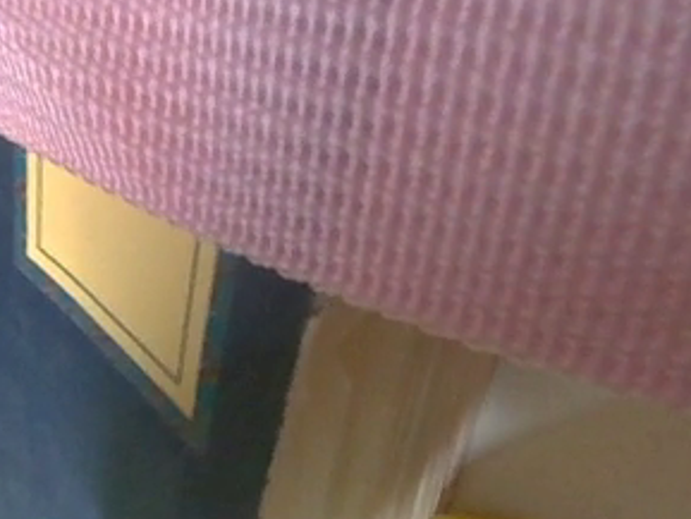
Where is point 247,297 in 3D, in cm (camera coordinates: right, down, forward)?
(-0.9, 0.3, 8.2)

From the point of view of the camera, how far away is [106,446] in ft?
0.34

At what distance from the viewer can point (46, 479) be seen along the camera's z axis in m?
0.12

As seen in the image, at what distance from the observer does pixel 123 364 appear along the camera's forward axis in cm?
9.8

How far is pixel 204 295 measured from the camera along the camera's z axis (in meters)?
0.09

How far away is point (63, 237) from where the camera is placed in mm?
98

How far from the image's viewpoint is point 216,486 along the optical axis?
0.305 feet

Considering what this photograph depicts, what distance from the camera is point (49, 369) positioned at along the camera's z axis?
108mm

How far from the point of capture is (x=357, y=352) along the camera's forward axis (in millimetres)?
79

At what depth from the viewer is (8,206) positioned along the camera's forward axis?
10.4 centimetres
